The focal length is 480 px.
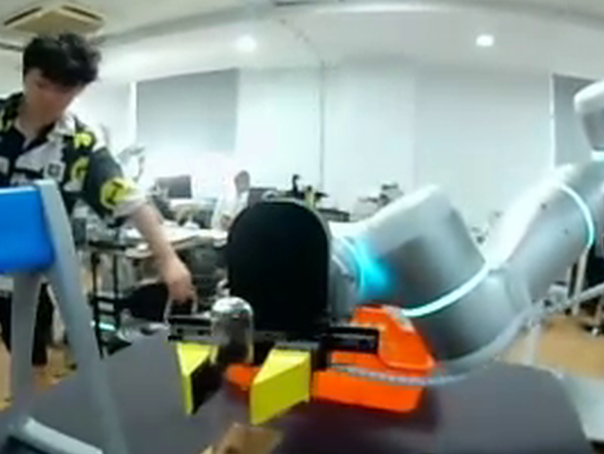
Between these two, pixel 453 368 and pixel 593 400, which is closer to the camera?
pixel 453 368

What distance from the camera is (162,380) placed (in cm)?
61.0

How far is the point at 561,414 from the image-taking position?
0.559 meters

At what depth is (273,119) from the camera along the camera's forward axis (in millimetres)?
5796

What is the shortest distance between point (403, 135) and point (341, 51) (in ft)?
3.730

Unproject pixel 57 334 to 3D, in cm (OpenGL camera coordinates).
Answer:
(-161.1, -67.8, -284.8)

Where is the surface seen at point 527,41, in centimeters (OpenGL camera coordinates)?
(213.3, 180.3, -395.0)

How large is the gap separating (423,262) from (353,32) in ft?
14.517

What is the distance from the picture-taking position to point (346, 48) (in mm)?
4927

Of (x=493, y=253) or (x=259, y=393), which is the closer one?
(x=259, y=393)

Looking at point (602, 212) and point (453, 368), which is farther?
point (602, 212)

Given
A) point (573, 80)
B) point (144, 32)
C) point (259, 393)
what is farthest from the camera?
point (573, 80)

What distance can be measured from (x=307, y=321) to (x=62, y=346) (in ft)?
9.838

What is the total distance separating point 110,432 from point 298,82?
18.456 ft

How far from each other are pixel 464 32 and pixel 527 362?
3.271 m

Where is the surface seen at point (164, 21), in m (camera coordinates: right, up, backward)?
(-1.206, 2.010, -4.186)

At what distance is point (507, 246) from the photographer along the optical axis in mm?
444

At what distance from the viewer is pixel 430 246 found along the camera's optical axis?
1.344 ft

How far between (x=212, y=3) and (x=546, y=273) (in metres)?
4.045

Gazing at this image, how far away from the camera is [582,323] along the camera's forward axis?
4.094 m

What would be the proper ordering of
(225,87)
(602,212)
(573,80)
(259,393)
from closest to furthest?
(259,393) → (602,212) → (573,80) → (225,87)

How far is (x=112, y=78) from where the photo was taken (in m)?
5.886

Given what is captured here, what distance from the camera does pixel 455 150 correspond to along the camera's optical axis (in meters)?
5.142
